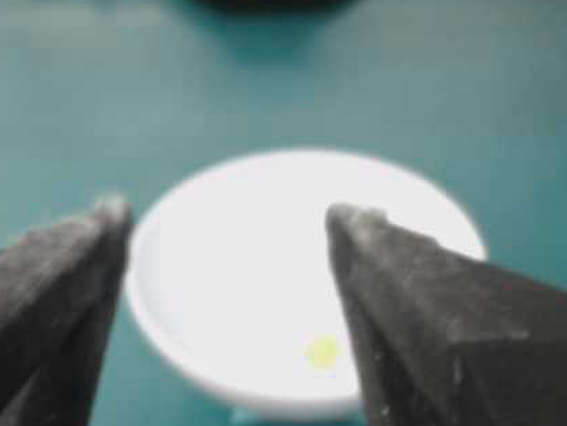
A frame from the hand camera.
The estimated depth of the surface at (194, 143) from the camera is 58 cm.
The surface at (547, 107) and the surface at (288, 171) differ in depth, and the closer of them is the surface at (288, 171).
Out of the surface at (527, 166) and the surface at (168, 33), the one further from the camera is the surface at (168, 33).
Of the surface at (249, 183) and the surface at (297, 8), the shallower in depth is the surface at (249, 183).
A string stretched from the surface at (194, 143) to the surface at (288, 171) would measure 13 cm.
